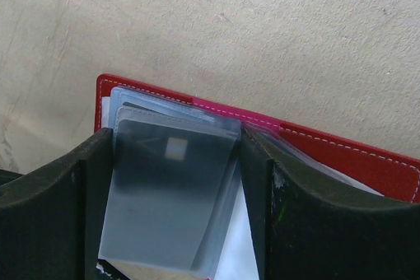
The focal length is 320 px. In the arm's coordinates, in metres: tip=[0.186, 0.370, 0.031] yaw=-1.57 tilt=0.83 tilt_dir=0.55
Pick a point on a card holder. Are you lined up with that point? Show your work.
Card holder: pixel (338, 150)
Where the gripper would land if lowered straight down: (176, 135)
Error right in the picture ≈ 0.067 m
Error up in the picture ≈ -0.002 m
Picture right, in the arm's axes = (cos(yaw), sin(yaw)) = (cos(-1.57), sin(-1.57)) = (0.001, -1.000)
Picture up, in the arm's axes = (-sin(yaw), cos(yaw)) = (1.000, 0.001)
Move = error right × picture right + error up × picture up = 0.067 × (0.001, -1.000) + (-0.002) × (1.000, 0.001) = (-0.002, -0.067) m
Target = tip + move = (0.186, 0.370) + (-0.002, -0.067) = (0.184, 0.303) m
Distance to move = √((-0.002)² + (-0.067)²) = 0.067 m
Lined up (within 0.02 m)? 0.067 ≥ 0.02, so no
